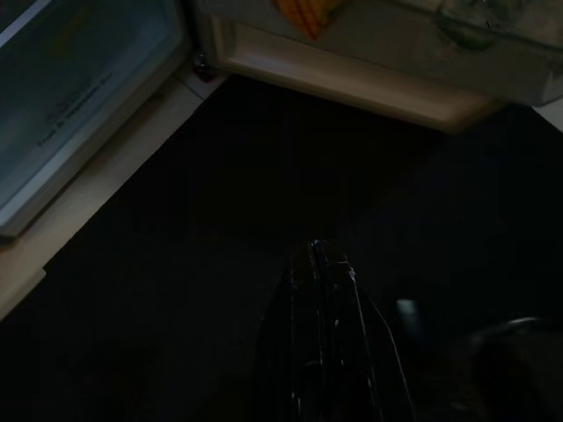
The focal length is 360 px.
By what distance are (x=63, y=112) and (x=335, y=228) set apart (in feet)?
1.54

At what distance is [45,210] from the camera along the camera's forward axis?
24.16 inches

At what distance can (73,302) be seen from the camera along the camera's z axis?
584 mm

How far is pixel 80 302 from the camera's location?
0.59 metres

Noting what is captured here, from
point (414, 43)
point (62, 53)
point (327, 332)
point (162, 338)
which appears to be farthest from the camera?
point (162, 338)

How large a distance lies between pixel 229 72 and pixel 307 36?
323mm

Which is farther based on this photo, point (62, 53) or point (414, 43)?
point (62, 53)

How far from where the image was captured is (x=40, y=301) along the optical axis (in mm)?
579

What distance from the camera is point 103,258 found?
1.993 feet

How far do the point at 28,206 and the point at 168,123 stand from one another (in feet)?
0.86

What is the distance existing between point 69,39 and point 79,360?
47.4 cm

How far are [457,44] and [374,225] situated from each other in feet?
1.20

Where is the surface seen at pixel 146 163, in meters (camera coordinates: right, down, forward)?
(-0.247, -0.079, 0.645)

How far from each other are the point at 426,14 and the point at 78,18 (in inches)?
16.04

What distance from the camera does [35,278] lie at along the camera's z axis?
593 millimetres

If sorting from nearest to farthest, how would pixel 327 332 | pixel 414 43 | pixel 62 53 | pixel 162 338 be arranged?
1. pixel 327 332
2. pixel 414 43
3. pixel 62 53
4. pixel 162 338

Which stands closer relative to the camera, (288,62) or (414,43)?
(414,43)

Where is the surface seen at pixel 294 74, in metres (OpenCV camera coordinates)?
(0.017, -0.222, 0.601)

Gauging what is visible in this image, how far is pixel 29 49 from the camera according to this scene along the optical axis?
1.362 ft

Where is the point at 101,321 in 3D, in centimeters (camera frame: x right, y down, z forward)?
(-29.7, 18.6, 58.2)

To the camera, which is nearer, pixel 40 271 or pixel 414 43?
pixel 414 43

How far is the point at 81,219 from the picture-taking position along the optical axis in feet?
2.03

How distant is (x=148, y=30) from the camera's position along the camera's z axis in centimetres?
58.1
